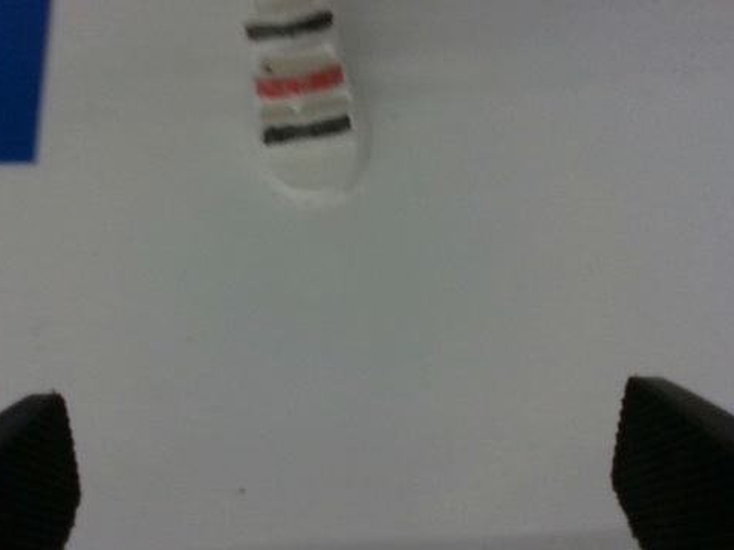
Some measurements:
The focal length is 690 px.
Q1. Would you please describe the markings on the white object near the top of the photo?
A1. It has dark and red bands running across it, with the red one between two dark ones.

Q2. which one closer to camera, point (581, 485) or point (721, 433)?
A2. point (721, 433)

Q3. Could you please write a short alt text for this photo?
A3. A blurry wrist-camera view of a pale surface with a white striped object near the top and dark gripper fingers at the lower corners.

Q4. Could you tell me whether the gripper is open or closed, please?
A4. It is open.

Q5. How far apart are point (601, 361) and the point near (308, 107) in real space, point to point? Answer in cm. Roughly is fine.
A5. 18 cm

